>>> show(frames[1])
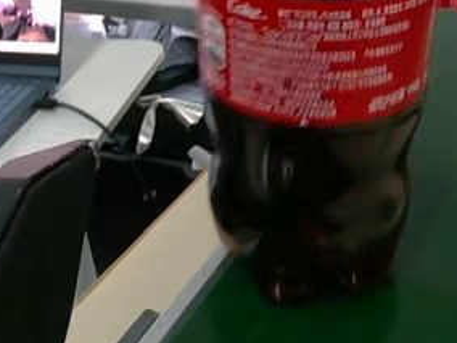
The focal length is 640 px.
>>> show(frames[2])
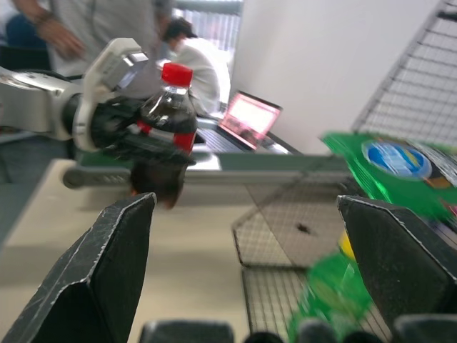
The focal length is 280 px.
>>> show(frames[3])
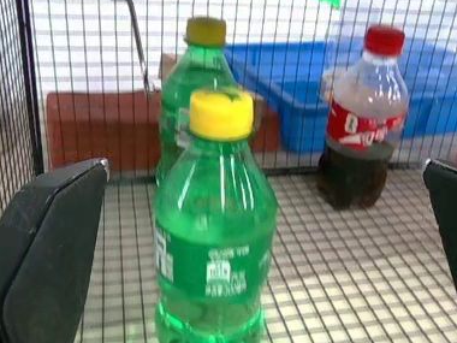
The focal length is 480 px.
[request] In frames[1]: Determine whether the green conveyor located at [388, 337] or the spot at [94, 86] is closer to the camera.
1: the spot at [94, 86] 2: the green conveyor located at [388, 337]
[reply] 2: the green conveyor located at [388, 337]
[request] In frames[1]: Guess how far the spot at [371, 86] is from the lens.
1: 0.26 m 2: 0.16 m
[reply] 2: 0.16 m
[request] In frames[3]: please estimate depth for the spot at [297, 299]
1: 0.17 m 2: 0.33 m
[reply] 2: 0.33 m
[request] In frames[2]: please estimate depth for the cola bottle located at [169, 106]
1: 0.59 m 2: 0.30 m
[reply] 2: 0.30 m
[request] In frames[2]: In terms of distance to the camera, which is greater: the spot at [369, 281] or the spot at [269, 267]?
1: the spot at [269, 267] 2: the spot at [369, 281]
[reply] 1: the spot at [269, 267]
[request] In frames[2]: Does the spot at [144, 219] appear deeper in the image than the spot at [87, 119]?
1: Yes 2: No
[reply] 2: No
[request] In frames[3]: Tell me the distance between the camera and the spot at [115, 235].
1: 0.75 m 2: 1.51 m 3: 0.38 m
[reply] 3: 0.38 m
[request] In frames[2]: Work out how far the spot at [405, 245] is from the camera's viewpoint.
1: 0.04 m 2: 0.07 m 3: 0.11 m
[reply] 2: 0.07 m
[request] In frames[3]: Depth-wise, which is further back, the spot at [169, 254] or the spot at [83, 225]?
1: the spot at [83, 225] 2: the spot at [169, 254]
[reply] 2: the spot at [169, 254]
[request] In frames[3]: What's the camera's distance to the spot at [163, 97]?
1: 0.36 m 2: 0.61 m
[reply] 1: 0.36 m
